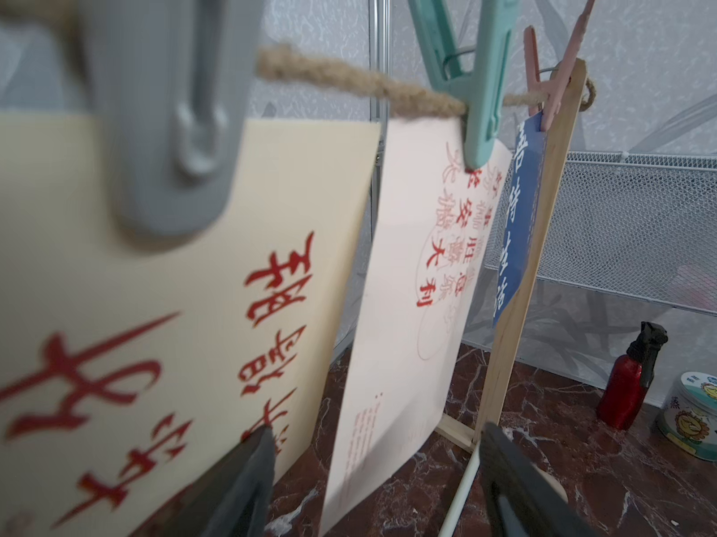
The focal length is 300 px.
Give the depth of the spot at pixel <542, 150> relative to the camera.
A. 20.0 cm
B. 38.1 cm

A

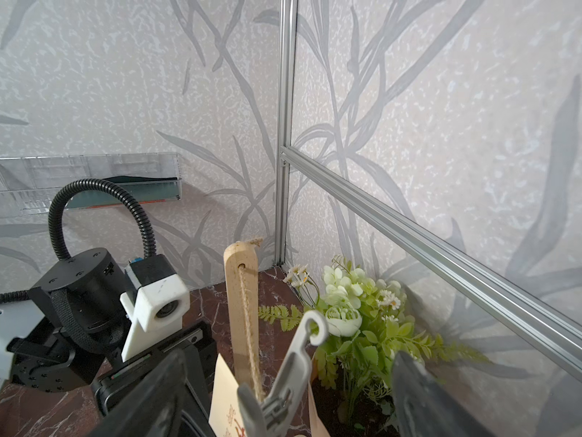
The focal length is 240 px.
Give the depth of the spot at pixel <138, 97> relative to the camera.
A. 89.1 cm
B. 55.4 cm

B

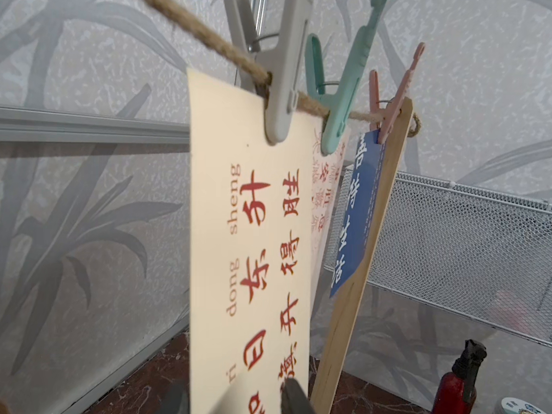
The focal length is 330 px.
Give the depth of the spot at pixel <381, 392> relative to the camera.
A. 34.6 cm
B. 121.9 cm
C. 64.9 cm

C

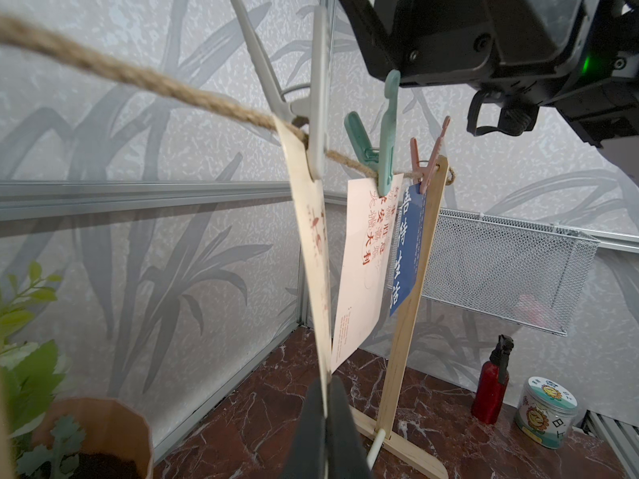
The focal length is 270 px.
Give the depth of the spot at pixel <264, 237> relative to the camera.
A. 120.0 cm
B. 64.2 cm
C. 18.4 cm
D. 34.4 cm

B

